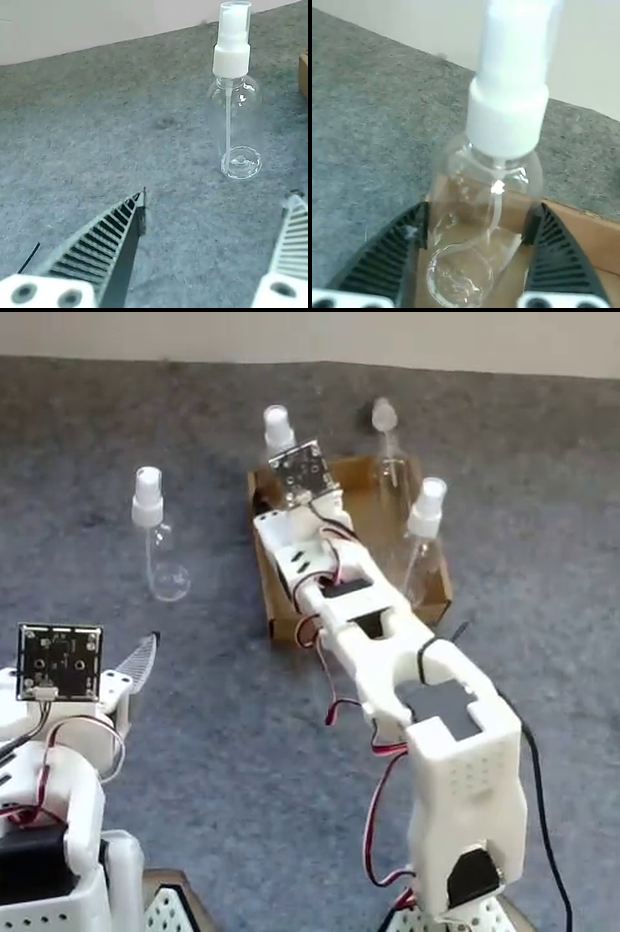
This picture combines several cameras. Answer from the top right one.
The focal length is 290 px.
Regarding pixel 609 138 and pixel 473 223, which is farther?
pixel 609 138

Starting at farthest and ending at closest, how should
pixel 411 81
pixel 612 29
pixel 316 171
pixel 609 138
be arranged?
pixel 411 81, pixel 609 138, pixel 612 29, pixel 316 171

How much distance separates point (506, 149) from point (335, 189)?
144 millimetres

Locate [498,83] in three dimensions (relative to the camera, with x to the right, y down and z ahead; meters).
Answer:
(0.008, -0.018, 0.076)

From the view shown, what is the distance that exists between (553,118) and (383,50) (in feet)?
0.647

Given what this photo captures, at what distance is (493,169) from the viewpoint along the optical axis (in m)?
0.096

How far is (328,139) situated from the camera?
0.220m

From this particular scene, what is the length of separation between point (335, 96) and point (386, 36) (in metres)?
0.128

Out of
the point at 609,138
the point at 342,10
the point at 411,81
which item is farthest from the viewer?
the point at 342,10

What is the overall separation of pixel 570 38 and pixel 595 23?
0.023 metres

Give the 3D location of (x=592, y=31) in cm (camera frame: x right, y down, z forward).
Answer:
(10.7, -10.5, 24.6)

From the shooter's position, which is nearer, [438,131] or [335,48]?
[438,131]

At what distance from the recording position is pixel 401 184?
0.200 meters

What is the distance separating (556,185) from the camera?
218mm

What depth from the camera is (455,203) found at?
0.106m

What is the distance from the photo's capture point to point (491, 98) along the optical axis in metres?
0.078

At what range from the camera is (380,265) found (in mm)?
84

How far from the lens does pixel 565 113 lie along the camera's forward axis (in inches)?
11.00

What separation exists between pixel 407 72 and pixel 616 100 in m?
0.205

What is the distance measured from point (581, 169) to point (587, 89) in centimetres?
8.8

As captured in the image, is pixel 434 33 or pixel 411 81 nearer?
pixel 411 81

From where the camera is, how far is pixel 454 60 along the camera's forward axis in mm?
322

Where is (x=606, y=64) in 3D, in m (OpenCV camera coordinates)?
(0.125, -0.079, 0.255)
